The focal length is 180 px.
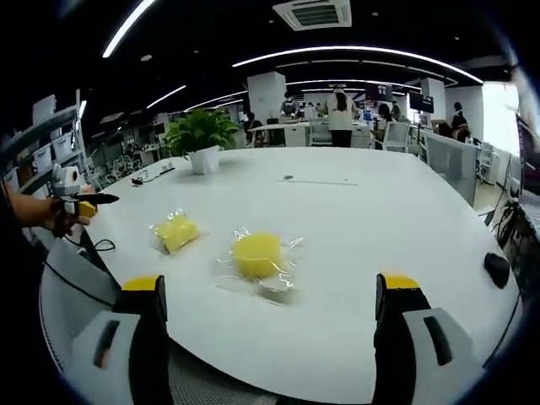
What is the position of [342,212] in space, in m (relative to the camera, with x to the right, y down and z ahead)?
(0.175, 0.031, 0.416)

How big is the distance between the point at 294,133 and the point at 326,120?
0.67 metres

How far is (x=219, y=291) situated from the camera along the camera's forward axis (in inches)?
9.95

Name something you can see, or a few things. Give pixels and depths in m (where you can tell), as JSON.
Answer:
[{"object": "black computer mouse", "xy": [497, 268]}, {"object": "round block", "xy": [256, 254], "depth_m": 0.275}, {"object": "rectangular block", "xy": [175, 231], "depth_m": 0.350}]

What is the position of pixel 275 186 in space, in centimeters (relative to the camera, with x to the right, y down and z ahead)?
(1.4, -4.3, 59.9)

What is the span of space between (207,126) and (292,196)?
21.21 inches

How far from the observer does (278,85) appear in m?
4.83

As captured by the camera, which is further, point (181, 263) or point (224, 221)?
point (224, 221)

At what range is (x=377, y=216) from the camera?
376 millimetres

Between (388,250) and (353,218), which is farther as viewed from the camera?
(353,218)

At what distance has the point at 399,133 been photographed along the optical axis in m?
1.96

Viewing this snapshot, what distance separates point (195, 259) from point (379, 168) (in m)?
0.76

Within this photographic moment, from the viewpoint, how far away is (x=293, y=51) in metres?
2.87

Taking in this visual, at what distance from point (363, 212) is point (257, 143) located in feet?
13.37

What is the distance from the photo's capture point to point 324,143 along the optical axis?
3095mm

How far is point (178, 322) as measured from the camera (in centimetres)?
19.3

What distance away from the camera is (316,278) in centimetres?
25.8

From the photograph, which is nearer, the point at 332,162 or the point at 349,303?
the point at 349,303
